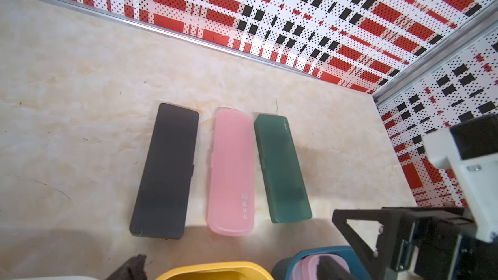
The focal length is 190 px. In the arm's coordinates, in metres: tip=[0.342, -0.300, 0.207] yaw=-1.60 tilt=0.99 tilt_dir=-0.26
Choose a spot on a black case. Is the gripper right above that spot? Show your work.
Black case: pixel (159, 215)
Going straight down, the gripper lands at: (189, 265)
Offset right in the picture ≈ -0.038 m
Offset up in the picture ≈ 0.055 m
Picture right, in the arm's axes = (cos(yaw), sin(yaw)) = (cos(-1.60), sin(-1.60)) = (-0.029, -1.000)
Picture up, in the arm's axes = (-sin(yaw), cos(yaw)) = (1.000, -0.029)
Move = offset right × picture right + offset up × picture up = -0.038 × (-0.029, -1.000) + 0.055 × (1.000, -0.029) = (0.056, 0.036) m
Target = tip + move = (0.342, -0.300) + (0.056, 0.036) = (0.398, -0.264) m
Length of the move = √(0.056² + 0.036²) = 0.067 m
Lined up (within 0.02 m)? 0.067 ≥ 0.02, so no
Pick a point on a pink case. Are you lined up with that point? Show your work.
Pink case: pixel (231, 204)
Going straight down, the gripper lands at: (189, 265)
Offset right in the picture ≈ 0.065 m
Offset up in the picture ≈ 0.078 m
Picture right, in the arm's axes = (cos(yaw), sin(yaw)) = (cos(-1.60), sin(-1.60)) = (-0.029, -1.000)
Picture up, in the arm's axes = (-sin(yaw), cos(yaw)) = (1.000, -0.029)
Move = offset right × picture right + offset up × picture up = 0.065 × (-0.029, -1.000) + 0.078 × (1.000, -0.029) = (0.076, -0.067) m
Target = tip + move = (0.342, -0.300) + (0.076, -0.067) = (0.418, -0.367) m
Length of the move = √(0.076² + (-0.067)²) = 0.101 m
Lined up (within 0.02 m)? 0.101 ≥ 0.02, so no
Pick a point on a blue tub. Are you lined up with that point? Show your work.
Blue tub: pixel (281, 270)
Going straight down, the gripper lands at: (189, 265)
Offset right in the picture ≈ 0.126 m
Offset up in the picture ≈ -0.006 m
Picture right, in the arm's axes = (cos(yaw), sin(yaw)) = (cos(-1.60), sin(-1.60)) = (-0.029, -1.000)
Picture up, in the arm's axes = (-sin(yaw), cos(yaw)) = (1.000, -0.029)
Move = offset right × picture right + offset up × picture up = 0.126 × (-0.029, -1.000) + (-0.006) × (1.000, -0.029) = (-0.010, -0.126) m
Target = tip + move = (0.342, -0.300) + (-0.010, -0.126) = (0.332, -0.426) m
Length of the move = √((-0.010)² + (-0.126)²) = 0.126 m
Lined up (within 0.02 m)? 0.126 ≥ 0.02, so no
